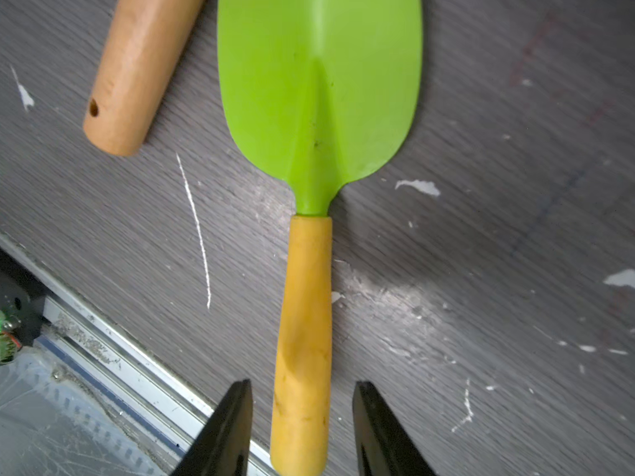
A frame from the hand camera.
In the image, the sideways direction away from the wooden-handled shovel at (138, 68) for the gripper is right.
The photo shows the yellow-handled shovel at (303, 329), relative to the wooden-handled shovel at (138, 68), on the right.
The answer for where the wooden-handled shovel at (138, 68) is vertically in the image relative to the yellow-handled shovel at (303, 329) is up.
